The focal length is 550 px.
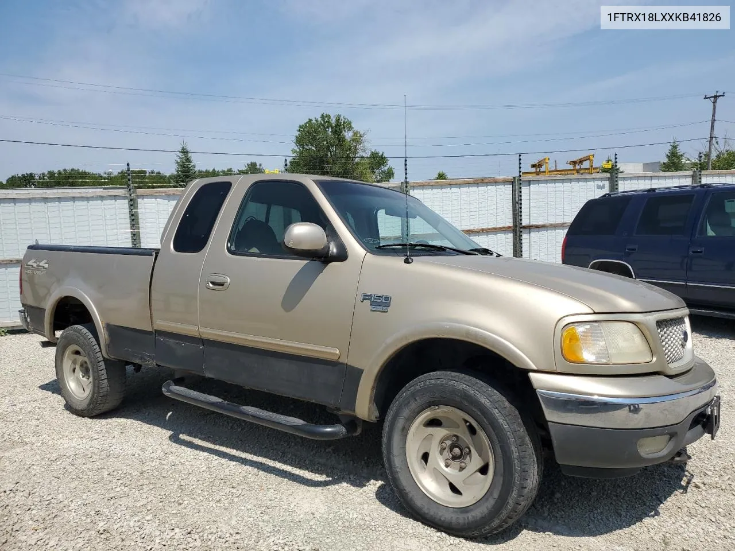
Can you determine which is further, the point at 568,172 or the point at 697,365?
the point at 568,172

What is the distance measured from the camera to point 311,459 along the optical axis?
158 inches

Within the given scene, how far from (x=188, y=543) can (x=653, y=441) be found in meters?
2.43

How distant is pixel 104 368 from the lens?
4.79 metres

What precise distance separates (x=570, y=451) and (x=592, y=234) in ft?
20.9

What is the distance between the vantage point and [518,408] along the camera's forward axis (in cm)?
280

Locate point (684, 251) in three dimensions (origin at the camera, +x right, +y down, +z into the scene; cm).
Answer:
(427, -33, 737)

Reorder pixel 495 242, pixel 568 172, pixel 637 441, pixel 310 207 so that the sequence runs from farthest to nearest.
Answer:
pixel 568 172, pixel 495 242, pixel 310 207, pixel 637 441

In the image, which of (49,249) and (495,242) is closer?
(49,249)

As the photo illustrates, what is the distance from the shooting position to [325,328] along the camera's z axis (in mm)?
3322

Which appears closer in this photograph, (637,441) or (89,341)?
(637,441)

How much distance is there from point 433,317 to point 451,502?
3.30 feet

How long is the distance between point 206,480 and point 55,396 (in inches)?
118

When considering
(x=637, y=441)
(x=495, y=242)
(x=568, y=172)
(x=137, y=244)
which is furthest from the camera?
(x=568, y=172)

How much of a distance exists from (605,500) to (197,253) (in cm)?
320

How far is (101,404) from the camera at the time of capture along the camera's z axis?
4867 millimetres

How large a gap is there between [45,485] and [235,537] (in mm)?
1582

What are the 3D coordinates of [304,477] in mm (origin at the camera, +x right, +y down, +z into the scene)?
(-429, 1376, 3727)

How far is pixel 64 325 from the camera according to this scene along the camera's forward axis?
18.1ft

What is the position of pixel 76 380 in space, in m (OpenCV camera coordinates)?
(-2.73, 0.99, 5.14)

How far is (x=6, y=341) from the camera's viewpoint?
28.3 ft

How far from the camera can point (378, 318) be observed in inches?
123

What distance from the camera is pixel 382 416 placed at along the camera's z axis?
3.37 meters
